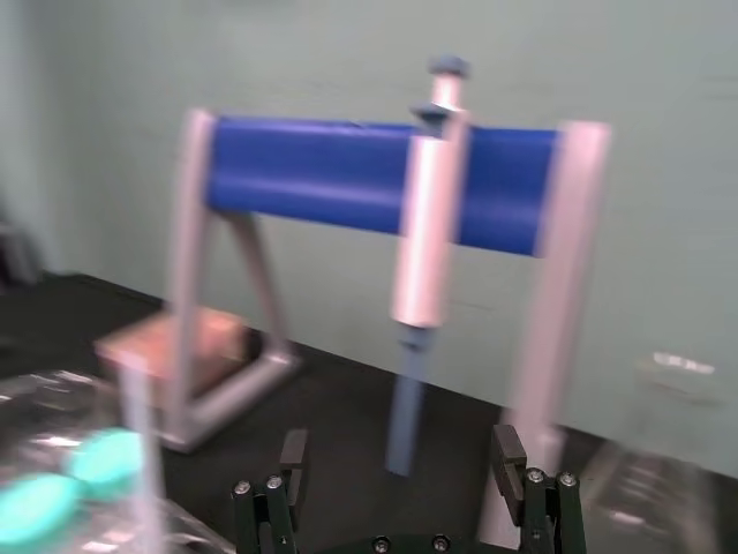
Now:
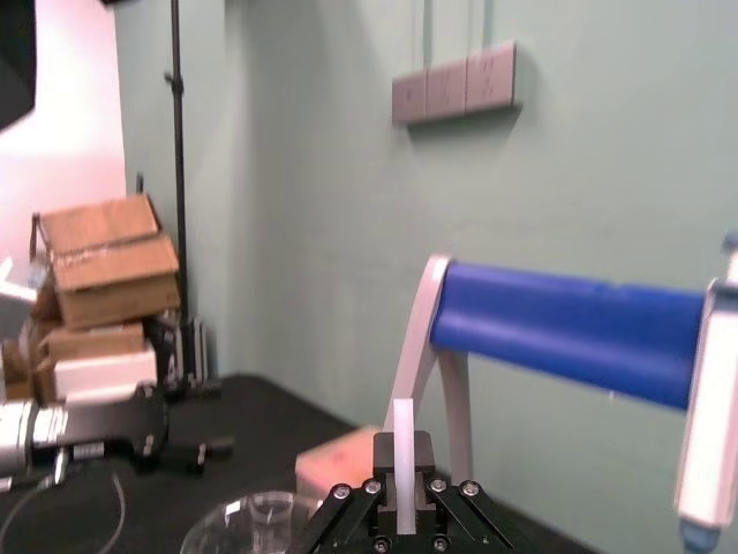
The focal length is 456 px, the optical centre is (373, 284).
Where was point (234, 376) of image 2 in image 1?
[45, 279]
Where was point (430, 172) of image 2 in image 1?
[238, 29]
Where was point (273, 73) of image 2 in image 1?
out of view
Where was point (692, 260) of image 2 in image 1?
[482, 113]
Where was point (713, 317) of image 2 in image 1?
[413, 144]
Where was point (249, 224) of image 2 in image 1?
[42, 103]
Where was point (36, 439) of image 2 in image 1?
out of view
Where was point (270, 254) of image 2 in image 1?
[77, 139]
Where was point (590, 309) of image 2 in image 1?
[337, 153]
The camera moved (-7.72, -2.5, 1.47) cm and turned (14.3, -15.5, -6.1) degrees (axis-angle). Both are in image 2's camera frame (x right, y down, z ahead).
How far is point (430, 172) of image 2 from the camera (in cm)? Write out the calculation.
Match in image 1: (238, 29)
Lens distortion: small
Without the rotation = (238, 29) rotated by (-14.3, 15.5, 6.1) degrees = (390, 164)
Parallax in x = 390 − 430 = -40 px
Pixels from centre = 390 − 373 = 17 px
Depth = (focal length × move right − pixels from centre × move ahead) ÷ parallax = (456 × (-7.72) − 17 × 1.47) ÷ (-40) = (-3520.32 − 24.99) ÷ (-40) = -3545.31 ÷ (-40) = 88.6 cm
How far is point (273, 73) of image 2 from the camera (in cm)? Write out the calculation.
Match in image 1: out of view, so can't triangulate
Estimated depth ≈ 123.8 cm
